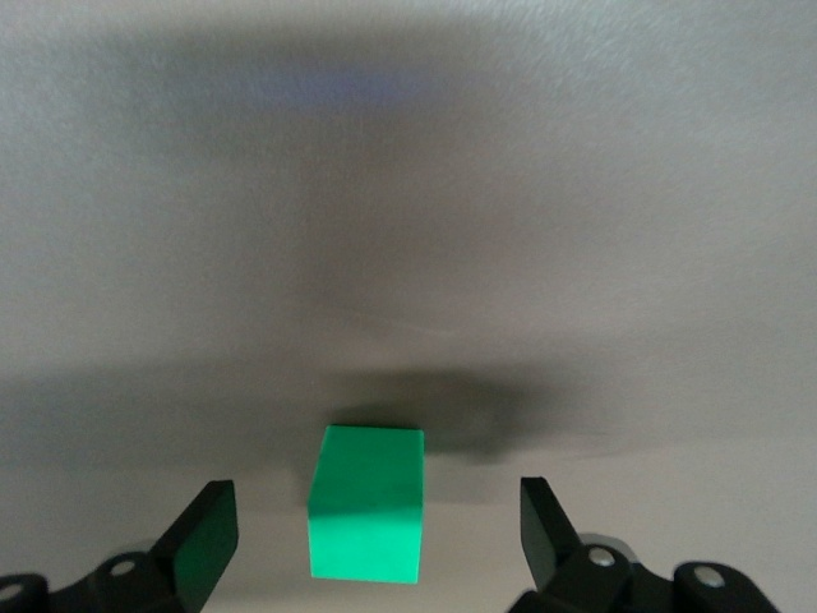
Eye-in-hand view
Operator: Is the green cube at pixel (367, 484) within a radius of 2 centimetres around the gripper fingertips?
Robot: yes
